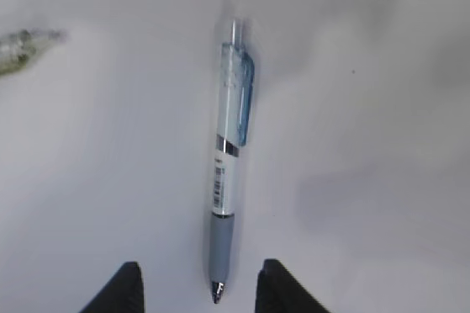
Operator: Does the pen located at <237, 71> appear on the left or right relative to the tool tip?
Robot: Right, judging by the image.
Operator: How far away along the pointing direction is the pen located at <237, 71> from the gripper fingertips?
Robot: Close to 9.4 cm.
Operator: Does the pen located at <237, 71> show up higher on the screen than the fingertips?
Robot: Yes.
